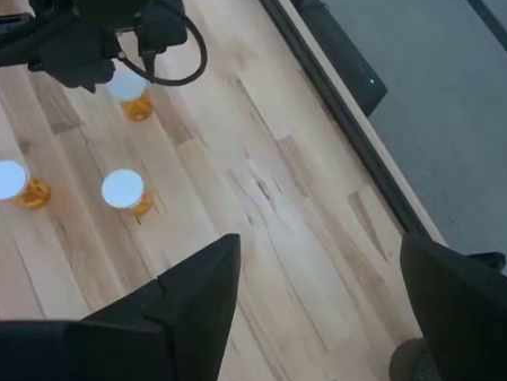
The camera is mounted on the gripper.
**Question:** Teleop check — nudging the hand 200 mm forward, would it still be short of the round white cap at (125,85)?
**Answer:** Yep

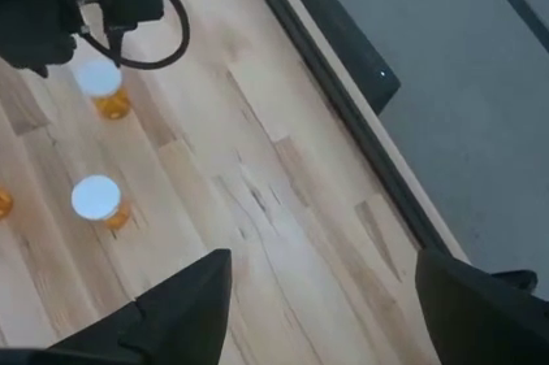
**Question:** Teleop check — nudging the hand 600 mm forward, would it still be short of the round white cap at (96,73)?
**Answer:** Nope

